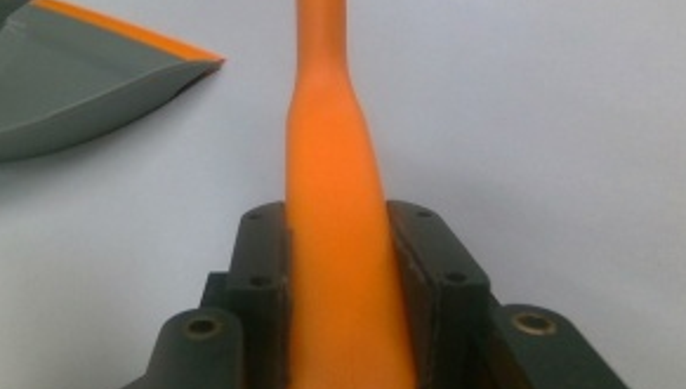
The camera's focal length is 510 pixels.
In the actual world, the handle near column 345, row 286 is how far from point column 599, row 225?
Roughly 13.7 centimeters.
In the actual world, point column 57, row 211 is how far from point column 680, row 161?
Roughly 25.5 centimeters.
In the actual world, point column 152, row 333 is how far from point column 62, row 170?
Roughly 10.8 centimeters.
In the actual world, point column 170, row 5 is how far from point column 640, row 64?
Roughly 26.7 centimeters.
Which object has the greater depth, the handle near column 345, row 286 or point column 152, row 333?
I think point column 152, row 333.
